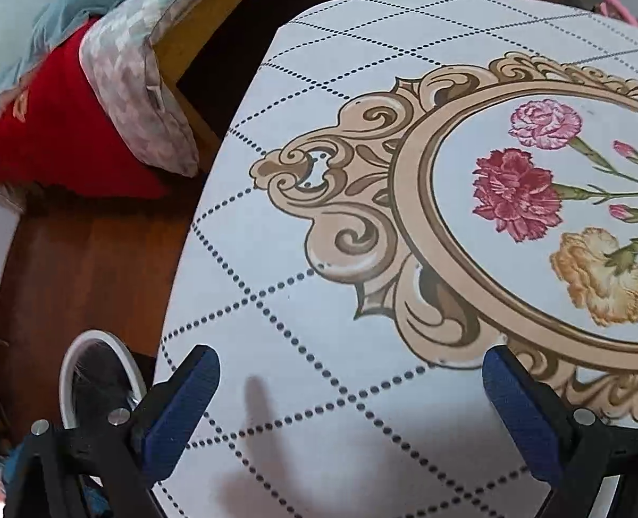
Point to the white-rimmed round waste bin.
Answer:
(72, 371)

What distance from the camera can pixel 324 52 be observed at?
7.79 inches

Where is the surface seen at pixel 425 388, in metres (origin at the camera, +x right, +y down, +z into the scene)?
(0.040, 0.050, 0.113)

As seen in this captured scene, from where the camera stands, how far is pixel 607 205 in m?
0.11

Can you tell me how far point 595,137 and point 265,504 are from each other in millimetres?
246

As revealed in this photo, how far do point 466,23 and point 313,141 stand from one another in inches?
5.98

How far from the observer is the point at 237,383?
137 millimetres

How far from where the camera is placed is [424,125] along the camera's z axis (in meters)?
0.15

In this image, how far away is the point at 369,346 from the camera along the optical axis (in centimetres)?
12.5

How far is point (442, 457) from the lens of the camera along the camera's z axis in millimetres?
101

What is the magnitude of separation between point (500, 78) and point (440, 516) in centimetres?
22.4

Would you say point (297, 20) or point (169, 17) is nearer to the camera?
point (297, 20)

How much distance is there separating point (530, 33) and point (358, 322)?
0.761 ft

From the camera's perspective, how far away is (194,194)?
0.79m

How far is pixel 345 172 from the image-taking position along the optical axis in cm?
15.6

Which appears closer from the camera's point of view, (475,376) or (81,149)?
(475,376)

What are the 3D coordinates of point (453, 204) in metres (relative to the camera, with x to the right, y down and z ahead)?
(0.059, -0.024, 0.133)

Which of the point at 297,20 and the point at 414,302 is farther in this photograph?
the point at 297,20
